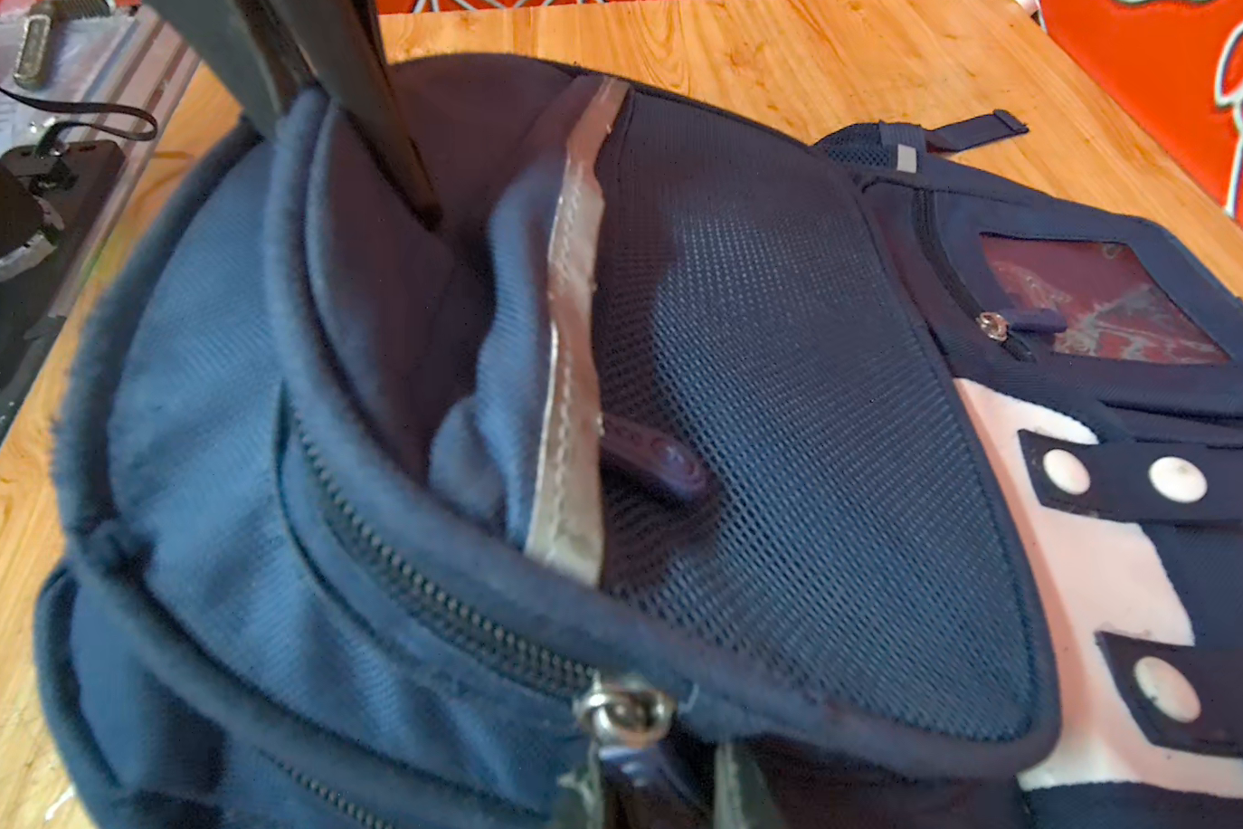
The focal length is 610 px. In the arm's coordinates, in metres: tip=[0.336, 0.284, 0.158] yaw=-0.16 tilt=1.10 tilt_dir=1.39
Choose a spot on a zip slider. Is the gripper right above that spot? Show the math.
Zip slider: pixel (627, 708)
Where the gripper would land: (657, 761)
Gap right in the image ≈ -0.004 m
Gap up in the image ≈ 0.002 m
Image right, in the arm's axes = (cos(yaw), sin(yaw)) = (cos(-0.16), sin(-0.16)) = (0.987, -0.159)
Image up, in the arm's axes = (-sin(yaw), cos(yaw)) = (0.159, 0.987)
Move = gap right × image right + gap up × image up = -0.004 × (0.987, -0.159) + 0.002 × (0.159, 0.987) = (-0.004, 0.003) m
New position = tip + move = (0.336, 0.284) + (-0.004, 0.003) = (0.332, 0.287) m
Length of the move = √((-0.004)² + 0.003²) = 0.005 m
Lined up (within 0.02 m)? 0.005 < 0.02, so yes
